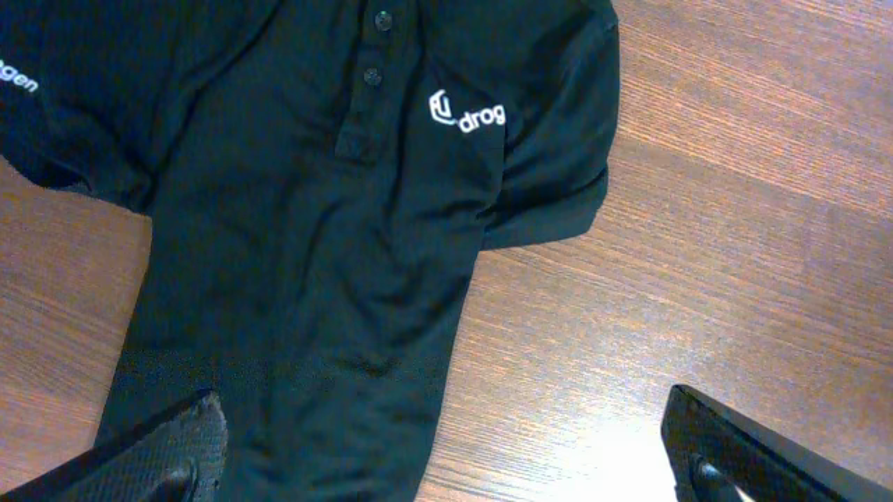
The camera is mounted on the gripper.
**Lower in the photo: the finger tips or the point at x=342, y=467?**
the point at x=342, y=467

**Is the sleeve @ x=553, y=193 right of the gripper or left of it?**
right

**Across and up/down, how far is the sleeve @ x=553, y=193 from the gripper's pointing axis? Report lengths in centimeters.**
right: 6.9 cm; down: 2.3 cm

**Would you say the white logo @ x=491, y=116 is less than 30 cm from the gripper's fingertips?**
yes

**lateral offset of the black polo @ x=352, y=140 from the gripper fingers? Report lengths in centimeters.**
left: 5.8 cm

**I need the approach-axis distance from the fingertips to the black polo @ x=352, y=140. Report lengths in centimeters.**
21.1 cm

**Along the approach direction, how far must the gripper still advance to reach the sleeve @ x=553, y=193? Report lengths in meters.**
0.209 m

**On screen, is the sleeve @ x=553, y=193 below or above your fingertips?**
above

